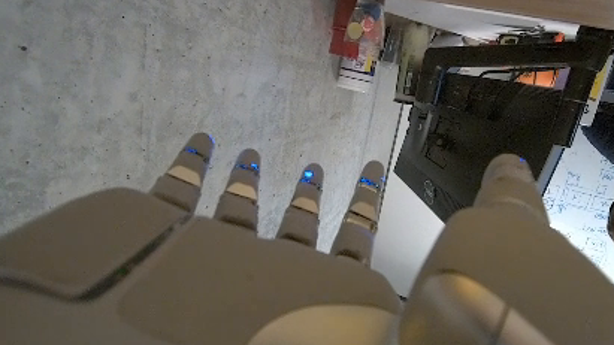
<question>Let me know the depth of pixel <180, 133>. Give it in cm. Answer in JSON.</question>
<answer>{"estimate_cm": 51}</answer>
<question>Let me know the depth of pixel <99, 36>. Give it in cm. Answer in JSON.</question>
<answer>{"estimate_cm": 38}</answer>
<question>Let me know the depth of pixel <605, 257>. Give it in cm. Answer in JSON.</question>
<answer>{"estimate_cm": 154}</answer>
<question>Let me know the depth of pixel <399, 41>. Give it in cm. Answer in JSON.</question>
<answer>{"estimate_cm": 104}</answer>
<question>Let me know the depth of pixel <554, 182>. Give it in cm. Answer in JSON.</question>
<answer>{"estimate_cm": 158}</answer>
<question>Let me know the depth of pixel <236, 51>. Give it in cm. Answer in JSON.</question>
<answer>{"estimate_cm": 57}</answer>
